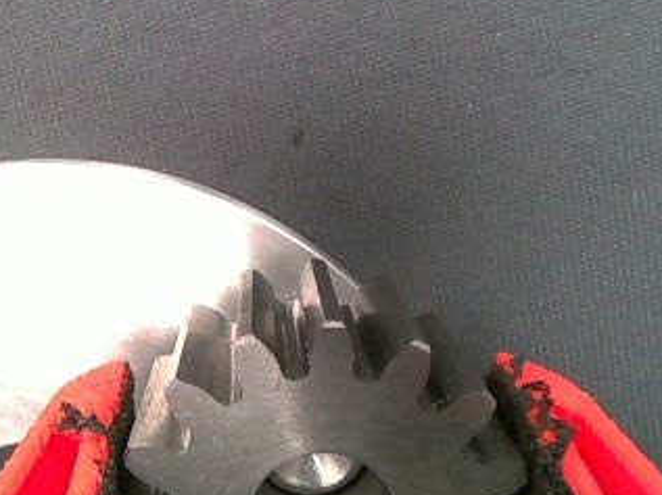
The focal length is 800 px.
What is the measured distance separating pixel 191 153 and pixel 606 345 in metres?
0.074

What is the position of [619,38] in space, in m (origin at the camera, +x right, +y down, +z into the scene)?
(0.045, -0.033, 0.127)

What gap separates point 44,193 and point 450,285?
0.065 m

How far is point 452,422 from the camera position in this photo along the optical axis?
0.270 feet

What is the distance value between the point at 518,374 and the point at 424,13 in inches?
2.37

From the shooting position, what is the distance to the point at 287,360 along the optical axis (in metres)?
0.084

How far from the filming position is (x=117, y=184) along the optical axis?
0.118 meters

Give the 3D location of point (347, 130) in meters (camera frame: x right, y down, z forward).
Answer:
(0.002, -0.018, 0.125)

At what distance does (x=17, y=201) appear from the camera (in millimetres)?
116

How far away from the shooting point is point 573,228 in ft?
0.437

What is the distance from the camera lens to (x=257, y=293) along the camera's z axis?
0.097 meters

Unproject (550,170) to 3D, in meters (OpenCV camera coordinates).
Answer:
(0.034, -0.012, 0.131)

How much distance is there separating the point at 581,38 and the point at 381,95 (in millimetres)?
32

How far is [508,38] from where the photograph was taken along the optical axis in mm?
125

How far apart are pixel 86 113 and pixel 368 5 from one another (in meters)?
0.046

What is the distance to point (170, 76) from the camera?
120 millimetres

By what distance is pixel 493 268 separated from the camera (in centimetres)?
13.3
